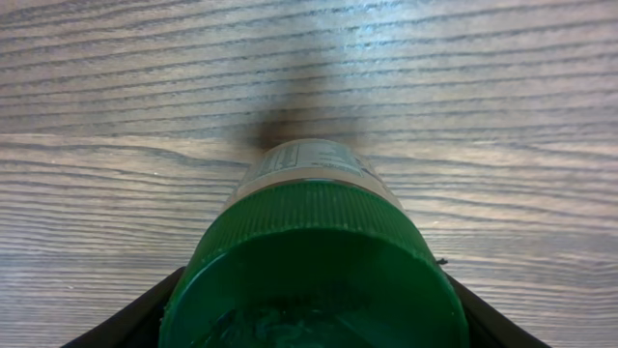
Report the depth value at pixel [138, 15].
=> 15.2cm.
Report the depth value at pixel [499, 267].
=> 19.3cm.
Report the depth value at pixel [255, 312].
=> 6.1cm.
Report the depth value at pixel [450, 116].
=> 16.6cm.
Report the depth value at pixel [247, 134].
=> 16.9cm.
